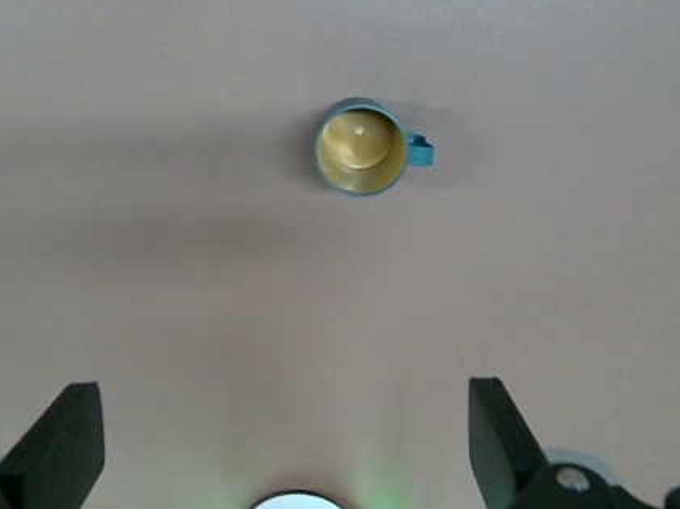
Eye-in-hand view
fingertip move to the handle seen at [421, 153]	4 inches to the right, 1 inch up, 16 inches forward
